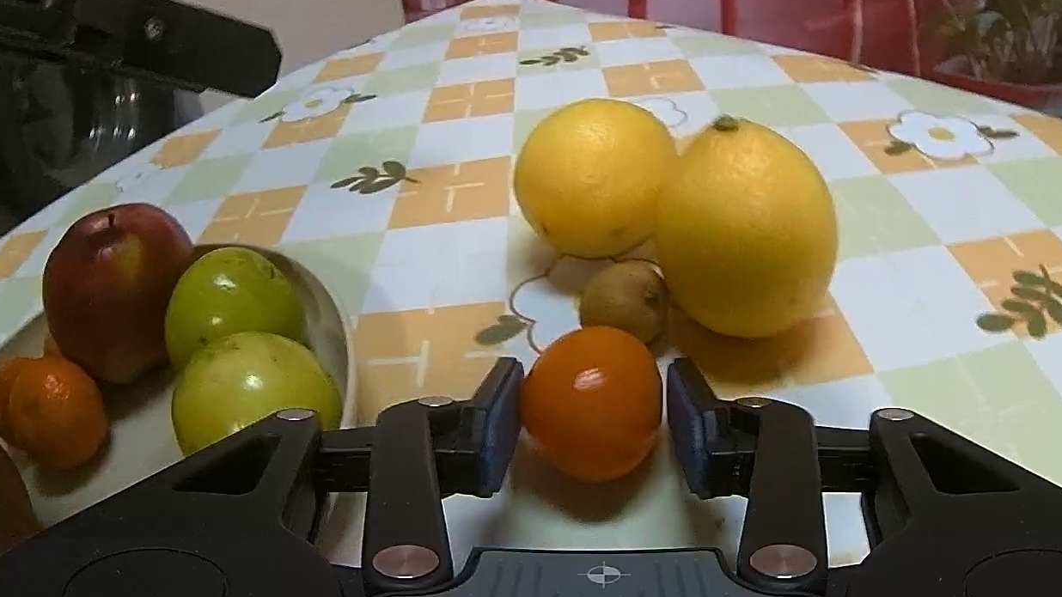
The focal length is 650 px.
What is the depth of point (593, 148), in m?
0.208
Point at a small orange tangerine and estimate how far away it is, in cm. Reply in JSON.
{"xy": [593, 400], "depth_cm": 12.8}
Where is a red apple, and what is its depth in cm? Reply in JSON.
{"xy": [113, 289], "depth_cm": 16.3}
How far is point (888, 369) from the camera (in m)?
0.173
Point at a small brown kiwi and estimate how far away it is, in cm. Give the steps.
Position in the image: (625, 301)
Endpoints: (585, 284), (669, 310)
Span in the image = √((669 - 585)² + (310 - 284)²) = 88 px
Real span ≈ 2.6 cm
Distance = focal length · real span / span in the image = 650 · 2.6 / 88 = 19.2 cm
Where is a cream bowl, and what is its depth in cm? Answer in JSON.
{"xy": [330, 310], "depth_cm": 18.2}
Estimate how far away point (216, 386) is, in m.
0.130
